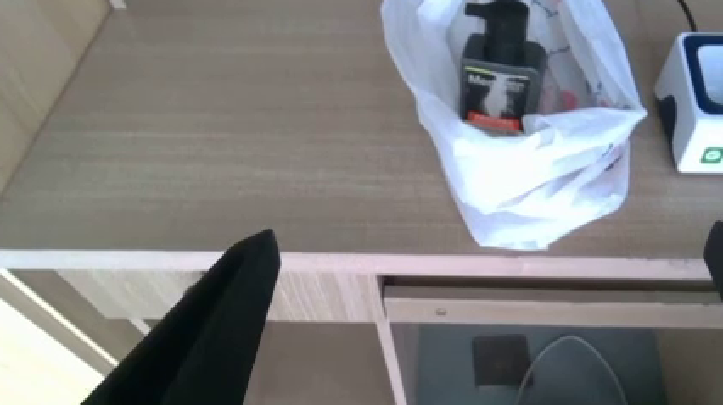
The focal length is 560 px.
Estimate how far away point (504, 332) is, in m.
1.179
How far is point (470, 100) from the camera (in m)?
0.440
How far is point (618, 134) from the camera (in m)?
0.395
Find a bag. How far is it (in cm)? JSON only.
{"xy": [537, 182], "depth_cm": 38.6}
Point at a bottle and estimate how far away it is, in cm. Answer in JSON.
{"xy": [503, 61], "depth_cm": 40.6}
